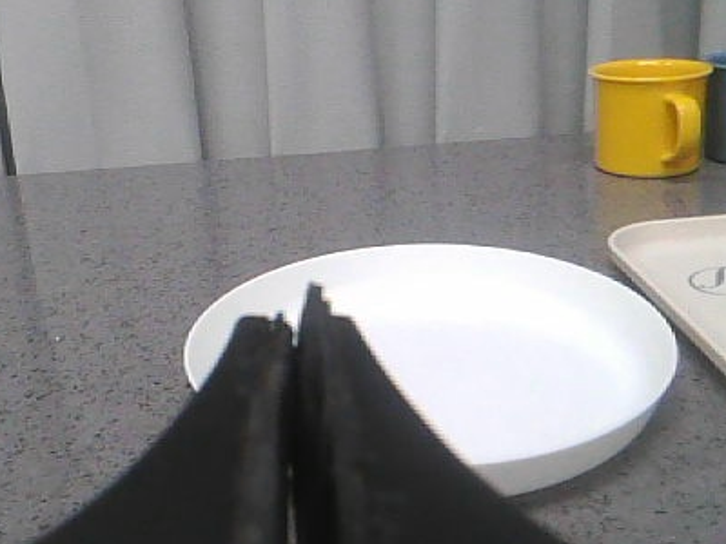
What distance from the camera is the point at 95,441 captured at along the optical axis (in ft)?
1.086

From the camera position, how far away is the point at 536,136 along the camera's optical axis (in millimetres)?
729

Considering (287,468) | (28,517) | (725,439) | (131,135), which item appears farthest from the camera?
(131,135)

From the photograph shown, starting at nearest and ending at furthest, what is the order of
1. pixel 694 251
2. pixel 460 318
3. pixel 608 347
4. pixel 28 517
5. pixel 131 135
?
pixel 28 517 → pixel 608 347 → pixel 460 318 → pixel 694 251 → pixel 131 135

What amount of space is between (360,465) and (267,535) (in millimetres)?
13

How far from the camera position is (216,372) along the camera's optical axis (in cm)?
10.3

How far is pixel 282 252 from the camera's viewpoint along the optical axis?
0.510m

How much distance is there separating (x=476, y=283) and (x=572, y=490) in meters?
0.150

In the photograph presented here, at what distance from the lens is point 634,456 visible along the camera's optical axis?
31.1 centimetres

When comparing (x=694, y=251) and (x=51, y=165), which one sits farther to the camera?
(x=51, y=165)

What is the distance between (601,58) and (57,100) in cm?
43.9

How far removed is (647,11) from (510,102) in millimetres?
126

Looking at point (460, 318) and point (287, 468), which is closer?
point (287, 468)

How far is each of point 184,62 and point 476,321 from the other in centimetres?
39.2

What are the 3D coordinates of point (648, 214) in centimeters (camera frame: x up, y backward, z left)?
(3.4, -53.5, -16.6)

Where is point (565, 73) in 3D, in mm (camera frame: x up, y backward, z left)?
(164, -737, -167)

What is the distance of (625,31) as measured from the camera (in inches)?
28.05

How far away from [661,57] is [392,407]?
0.702m

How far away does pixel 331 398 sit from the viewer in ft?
0.311

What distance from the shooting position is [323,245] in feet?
1.695

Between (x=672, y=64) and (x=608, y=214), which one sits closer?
(x=608, y=214)

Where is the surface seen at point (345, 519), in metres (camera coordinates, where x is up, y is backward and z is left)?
(-0.020, -0.077, 0.002)

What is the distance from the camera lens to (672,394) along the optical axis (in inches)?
13.71
